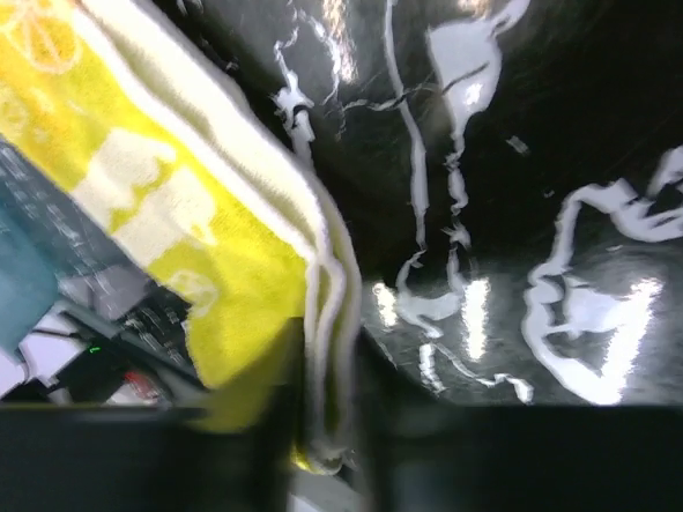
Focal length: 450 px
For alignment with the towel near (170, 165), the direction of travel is left.
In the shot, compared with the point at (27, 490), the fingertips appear higher.
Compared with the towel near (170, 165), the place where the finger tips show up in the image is lower.
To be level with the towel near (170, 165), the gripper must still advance 3.5 centimeters.
